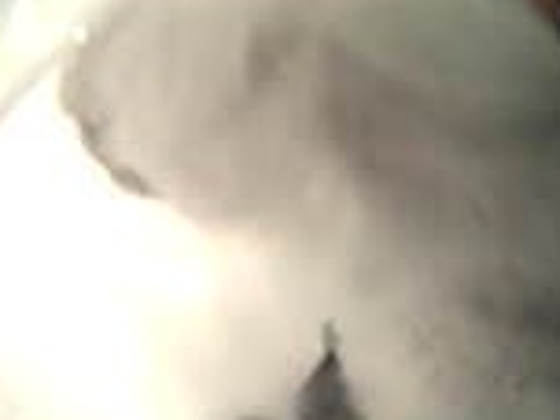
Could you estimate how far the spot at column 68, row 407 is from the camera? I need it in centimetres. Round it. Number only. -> 9
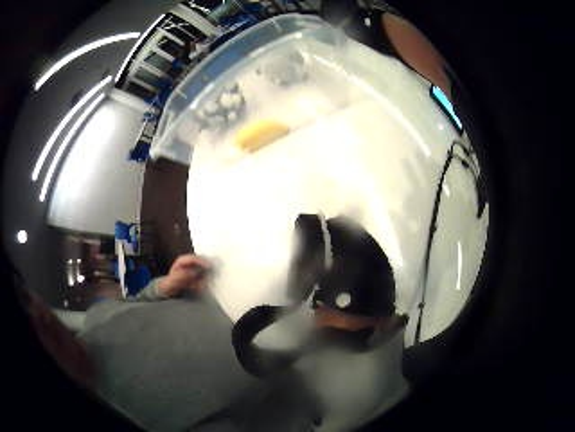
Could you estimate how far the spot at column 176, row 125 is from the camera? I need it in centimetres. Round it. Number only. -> 19
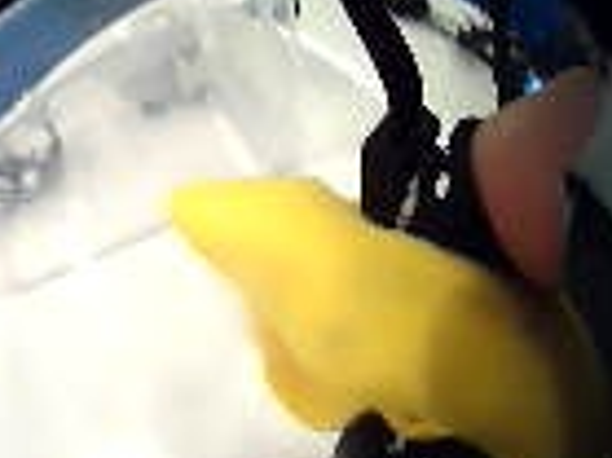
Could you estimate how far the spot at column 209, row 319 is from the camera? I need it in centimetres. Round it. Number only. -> 27
